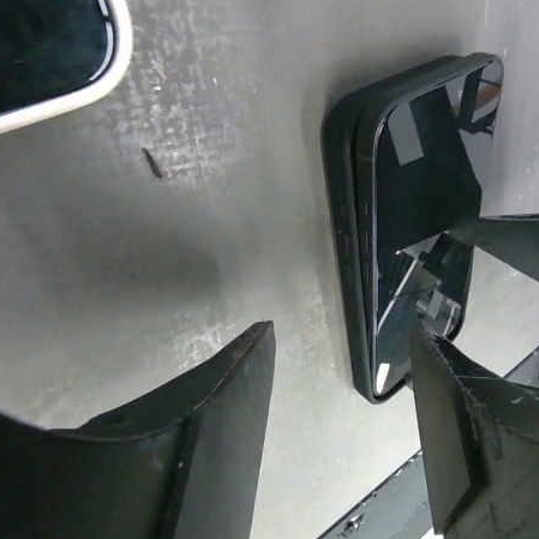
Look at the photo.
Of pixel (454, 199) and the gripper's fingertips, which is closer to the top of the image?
pixel (454, 199)
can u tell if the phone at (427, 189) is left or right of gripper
right
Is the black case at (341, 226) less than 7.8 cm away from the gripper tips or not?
yes
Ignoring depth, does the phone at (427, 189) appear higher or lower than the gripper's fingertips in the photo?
higher
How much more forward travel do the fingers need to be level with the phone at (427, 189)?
5.5 cm
